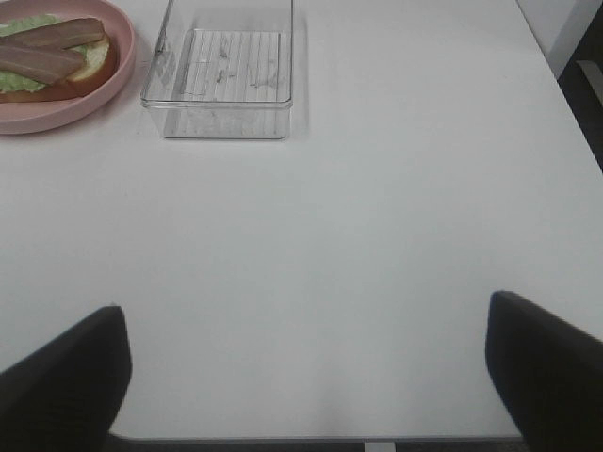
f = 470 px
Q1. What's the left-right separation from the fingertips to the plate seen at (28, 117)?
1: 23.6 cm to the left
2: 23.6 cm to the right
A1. 1

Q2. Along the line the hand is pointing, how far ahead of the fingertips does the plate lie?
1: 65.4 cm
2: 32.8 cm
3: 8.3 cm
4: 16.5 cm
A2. 2

